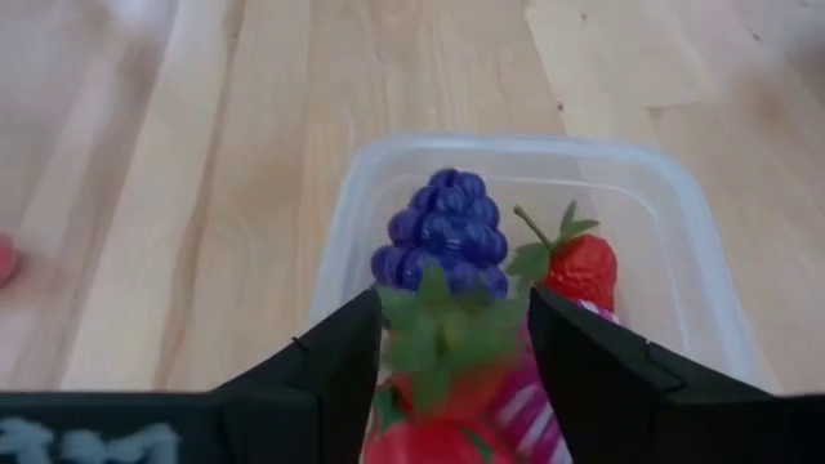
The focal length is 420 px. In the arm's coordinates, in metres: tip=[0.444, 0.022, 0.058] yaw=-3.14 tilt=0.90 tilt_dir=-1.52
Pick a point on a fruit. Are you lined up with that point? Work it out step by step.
Fruit: pixel (454, 349)
Going straight down, the gripper lands at: (454, 310)
Gap right in the image ≈ 0.000 m
Gap up in the image ≈ -0.011 m
Image right, in the arm's axes = (cos(yaw), sin(yaw)) = (cos(-3.14), sin(-3.14)) = (-1.000, -0.002)
Image up, in the arm's axes = (-sin(yaw), cos(yaw)) = (0.002, -1.000)
Move = gap right × image right + gap up × image up = 0.000 × (-1.000, -0.002) + (-0.011) × (0.002, -1.000) = (0.000, 0.011) m
New position = tip + move = (0.444, 0.022) + (0.000, 0.011) = (0.444, 0.033) m
Distance to move = √(0.000² + 0.011²) = 0.011 m
Lined up (within 0.02 m)? 0.011 < 0.02, so yes
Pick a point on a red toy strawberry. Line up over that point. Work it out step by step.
Red toy strawberry: pixel (569, 263)
Going straight down, the gripper lands at: (454, 310)
Gap right in the image ≈ 0.042 m
Gap up in the image ≈ 0.027 m
Image right, in the arm's axes = (cos(yaw), sin(yaw)) = (cos(-3.14), sin(-3.14)) = (-1.000, -0.002)
Image up, in the arm's axes = (-sin(yaw), cos(yaw)) = (0.002, -1.000)
Move = gap right × image right + gap up × image up = 0.042 × (-1.000, -0.002) + 0.027 × (0.002, -1.000) = (-0.042, -0.027) m
New position = tip + move = (0.444, 0.022) + (-0.042, -0.027) = (0.402, -0.005) m
Distance to move = √((-0.042)² + (-0.027)²) = 0.050 m
Lined up before moving (within 0.02 m)? 0.050 ≥ 0.02, so no
